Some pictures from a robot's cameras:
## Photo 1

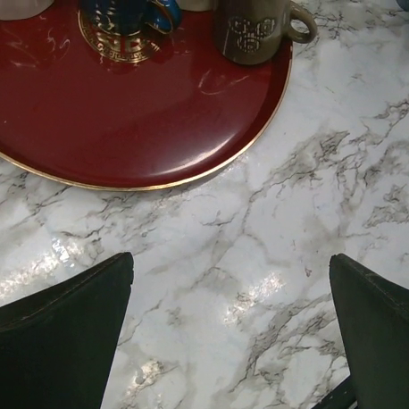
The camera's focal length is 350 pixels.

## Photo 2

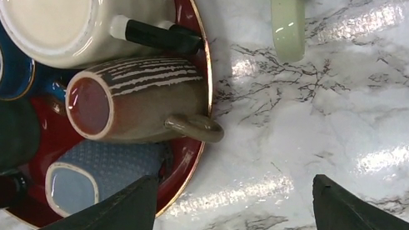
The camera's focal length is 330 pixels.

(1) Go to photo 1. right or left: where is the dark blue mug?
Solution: left
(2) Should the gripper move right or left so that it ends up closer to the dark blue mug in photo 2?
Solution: left
